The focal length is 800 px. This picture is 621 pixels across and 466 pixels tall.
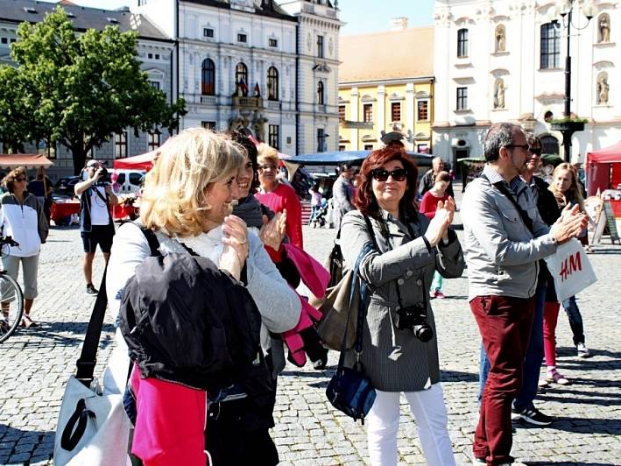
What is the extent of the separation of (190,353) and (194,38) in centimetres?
5667

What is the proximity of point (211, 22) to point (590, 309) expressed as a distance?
51411 millimetres

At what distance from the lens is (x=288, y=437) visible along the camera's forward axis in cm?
506

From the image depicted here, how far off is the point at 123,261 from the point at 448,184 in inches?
331

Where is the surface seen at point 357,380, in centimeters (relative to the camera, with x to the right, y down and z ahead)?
(22, 69, 373)

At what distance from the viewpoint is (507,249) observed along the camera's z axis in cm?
422

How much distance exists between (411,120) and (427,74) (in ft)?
13.8

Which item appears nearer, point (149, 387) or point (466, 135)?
point (149, 387)

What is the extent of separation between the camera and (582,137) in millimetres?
58047

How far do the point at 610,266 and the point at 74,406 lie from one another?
43.6 feet

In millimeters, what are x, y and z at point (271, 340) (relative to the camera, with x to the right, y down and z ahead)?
(-138, 384, 2855)

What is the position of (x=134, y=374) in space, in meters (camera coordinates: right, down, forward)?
(-0.54, 0.43, 2.44)

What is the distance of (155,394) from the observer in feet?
7.44

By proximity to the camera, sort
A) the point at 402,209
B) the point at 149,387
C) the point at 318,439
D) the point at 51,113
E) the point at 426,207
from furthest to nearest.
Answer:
1. the point at 51,113
2. the point at 426,207
3. the point at 318,439
4. the point at 402,209
5. the point at 149,387

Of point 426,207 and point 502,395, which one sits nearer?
point 502,395

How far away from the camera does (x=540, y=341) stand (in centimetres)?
518

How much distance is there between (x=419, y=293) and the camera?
12.6ft

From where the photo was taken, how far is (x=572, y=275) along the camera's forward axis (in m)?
5.76

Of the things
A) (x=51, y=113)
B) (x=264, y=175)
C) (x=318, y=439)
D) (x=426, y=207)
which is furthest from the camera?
(x=51, y=113)

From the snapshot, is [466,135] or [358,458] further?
[466,135]

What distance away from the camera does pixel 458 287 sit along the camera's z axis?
38.6 ft

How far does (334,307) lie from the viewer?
3.84 meters

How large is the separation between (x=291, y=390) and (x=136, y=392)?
12.7 feet
